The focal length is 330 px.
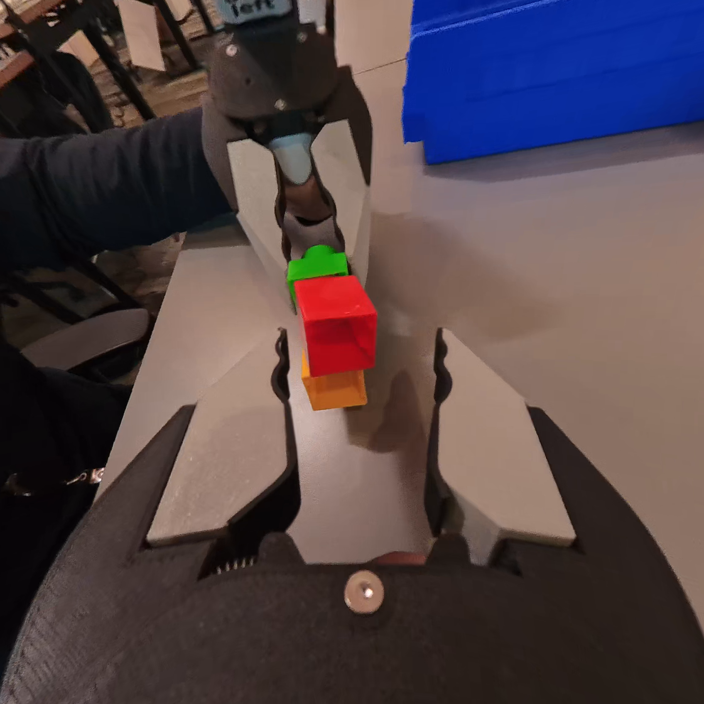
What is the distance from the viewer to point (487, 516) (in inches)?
2.45

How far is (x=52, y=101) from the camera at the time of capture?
1.555m

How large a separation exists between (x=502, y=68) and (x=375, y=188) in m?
0.131

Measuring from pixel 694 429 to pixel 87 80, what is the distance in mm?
2969

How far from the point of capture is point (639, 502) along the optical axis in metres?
0.151

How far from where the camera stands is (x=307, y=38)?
0.197 metres

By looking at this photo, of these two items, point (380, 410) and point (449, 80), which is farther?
point (449, 80)

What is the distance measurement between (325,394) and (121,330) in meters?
0.471

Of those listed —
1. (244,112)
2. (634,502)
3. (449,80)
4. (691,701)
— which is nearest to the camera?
(691,701)

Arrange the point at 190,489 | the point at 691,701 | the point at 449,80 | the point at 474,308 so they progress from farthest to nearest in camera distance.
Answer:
the point at 449,80, the point at 474,308, the point at 190,489, the point at 691,701

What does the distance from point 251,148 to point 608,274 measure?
0.781 feet

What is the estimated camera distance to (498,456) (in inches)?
2.93

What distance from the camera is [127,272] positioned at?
1775 mm

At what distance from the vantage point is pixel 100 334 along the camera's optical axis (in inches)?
20.33

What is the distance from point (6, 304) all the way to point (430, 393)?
2.449m

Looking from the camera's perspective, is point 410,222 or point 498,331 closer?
point 498,331

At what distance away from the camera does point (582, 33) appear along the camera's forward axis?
23.0 centimetres

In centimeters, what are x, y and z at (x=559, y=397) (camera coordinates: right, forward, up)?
(11.9, 18.6, -2.6)

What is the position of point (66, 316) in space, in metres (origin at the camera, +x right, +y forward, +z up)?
(-1.074, 1.307, 0.131)

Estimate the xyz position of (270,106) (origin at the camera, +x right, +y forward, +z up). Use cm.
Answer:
(-4.5, 19.3, 13.7)

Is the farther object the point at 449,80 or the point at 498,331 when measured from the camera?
the point at 449,80

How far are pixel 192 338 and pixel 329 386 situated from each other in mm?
169

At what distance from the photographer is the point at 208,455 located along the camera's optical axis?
7.7cm
